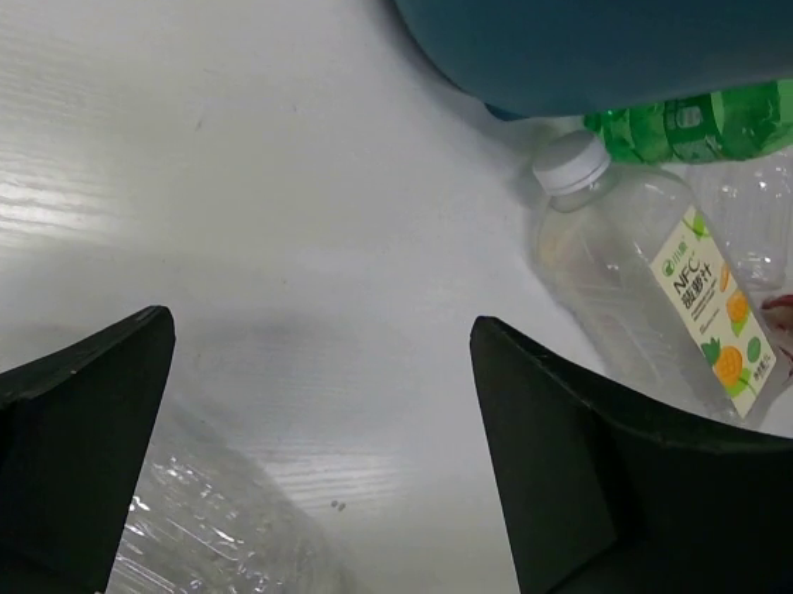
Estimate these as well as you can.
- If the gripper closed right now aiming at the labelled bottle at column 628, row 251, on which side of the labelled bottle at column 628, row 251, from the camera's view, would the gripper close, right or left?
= left
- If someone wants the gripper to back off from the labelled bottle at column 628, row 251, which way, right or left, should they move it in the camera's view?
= left
